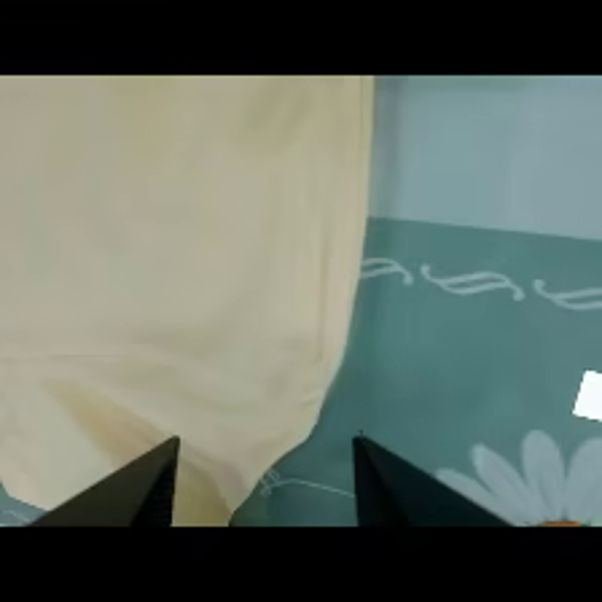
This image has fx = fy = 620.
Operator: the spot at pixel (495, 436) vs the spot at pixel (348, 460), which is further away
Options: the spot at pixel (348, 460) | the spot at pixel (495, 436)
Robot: the spot at pixel (348, 460)
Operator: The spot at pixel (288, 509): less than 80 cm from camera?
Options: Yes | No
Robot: Yes
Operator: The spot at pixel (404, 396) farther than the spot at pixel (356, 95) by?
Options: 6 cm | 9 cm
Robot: 6 cm
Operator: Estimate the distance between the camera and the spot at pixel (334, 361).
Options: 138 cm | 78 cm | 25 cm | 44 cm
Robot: 25 cm
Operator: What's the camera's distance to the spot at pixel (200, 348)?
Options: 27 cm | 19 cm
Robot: 27 cm
